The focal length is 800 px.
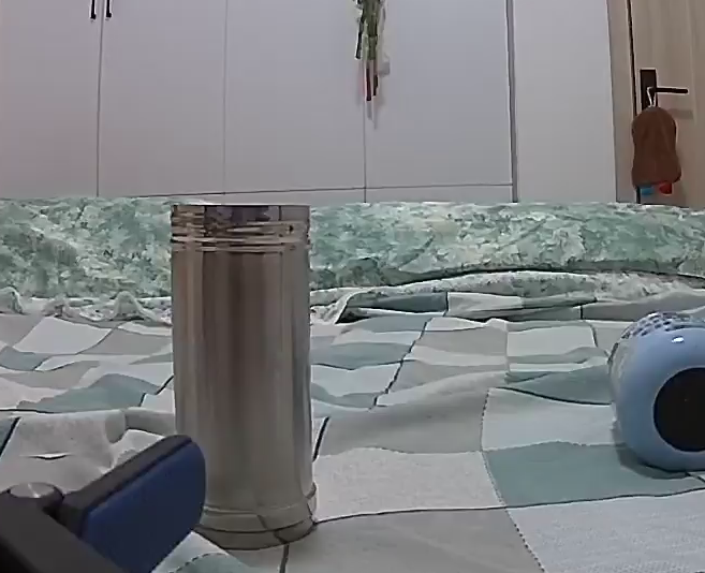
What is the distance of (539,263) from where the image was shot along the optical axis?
3.613ft

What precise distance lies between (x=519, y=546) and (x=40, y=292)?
106.8 centimetres

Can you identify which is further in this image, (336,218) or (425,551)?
(336,218)

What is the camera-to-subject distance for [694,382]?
0.39 meters

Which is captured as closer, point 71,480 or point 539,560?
point 539,560

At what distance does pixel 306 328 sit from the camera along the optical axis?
0.36 meters

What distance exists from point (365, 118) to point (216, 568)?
2.15 metres

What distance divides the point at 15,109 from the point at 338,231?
175.4 cm

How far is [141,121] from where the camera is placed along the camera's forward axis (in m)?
2.43

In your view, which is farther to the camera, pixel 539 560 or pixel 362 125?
pixel 362 125

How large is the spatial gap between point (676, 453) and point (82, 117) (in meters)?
2.40

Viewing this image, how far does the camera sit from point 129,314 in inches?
42.24

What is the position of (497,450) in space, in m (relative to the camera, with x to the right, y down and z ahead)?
(0.084, 0.097, 0.462)

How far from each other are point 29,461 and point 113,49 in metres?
2.29

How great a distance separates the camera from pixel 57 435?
0.44 metres

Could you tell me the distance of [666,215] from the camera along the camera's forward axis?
3.910 ft

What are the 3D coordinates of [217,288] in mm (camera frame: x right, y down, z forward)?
(-56, 1, 329)

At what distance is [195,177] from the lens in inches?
94.85

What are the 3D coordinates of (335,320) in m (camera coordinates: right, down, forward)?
(-0.023, 0.044, 1.059)

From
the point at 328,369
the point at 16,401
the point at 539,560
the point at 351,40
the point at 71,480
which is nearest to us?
the point at 539,560

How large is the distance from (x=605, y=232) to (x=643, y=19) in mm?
1399

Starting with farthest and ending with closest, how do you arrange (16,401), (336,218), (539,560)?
1. (336,218)
2. (16,401)
3. (539,560)

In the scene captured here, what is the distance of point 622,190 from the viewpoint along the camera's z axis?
7.395 feet
